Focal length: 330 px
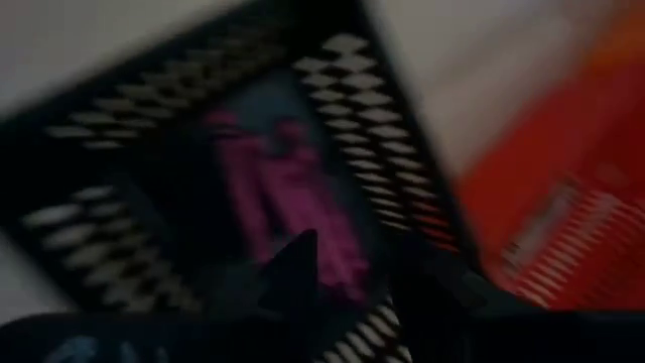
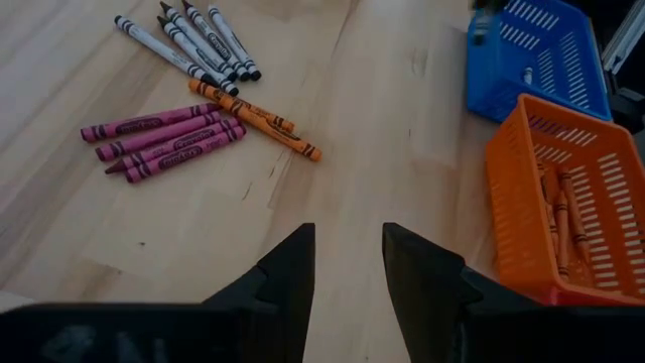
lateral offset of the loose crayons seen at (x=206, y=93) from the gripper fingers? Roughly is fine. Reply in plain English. To line the gripper up with the loose crayons seen at (x=206, y=93), it needs to move 4 in to the left.
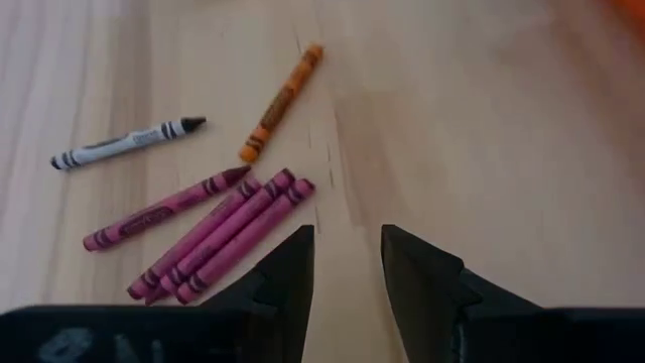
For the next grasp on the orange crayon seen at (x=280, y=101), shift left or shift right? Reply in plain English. To reach the orange crayon seen at (x=280, y=101), the hand has to go left.
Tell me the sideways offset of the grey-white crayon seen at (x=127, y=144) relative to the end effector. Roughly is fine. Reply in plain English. The side-to-side move that centers the gripper on the grey-white crayon seen at (x=127, y=144) is 5 in to the left.
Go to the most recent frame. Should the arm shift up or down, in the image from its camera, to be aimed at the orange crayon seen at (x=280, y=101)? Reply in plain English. Seen from the hand camera, aiming at the orange crayon seen at (x=280, y=101) calls for a shift up.
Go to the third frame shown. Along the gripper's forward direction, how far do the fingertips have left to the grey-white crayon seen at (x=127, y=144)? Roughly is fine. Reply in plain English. The forward offset of the grey-white crayon seen at (x=127, y=144) from the gripper's fingertips along the gripper's pointing direction is 3 in.
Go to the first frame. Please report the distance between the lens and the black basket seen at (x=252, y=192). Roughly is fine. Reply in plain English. The black basket seen at (x=252, y=192) appears at a camera distance of 6 in.
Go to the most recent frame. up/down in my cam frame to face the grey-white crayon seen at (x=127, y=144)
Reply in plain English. For pointing at the grey-white crayon seen at (x=127, y=144), the required shift in the wrist image is up.
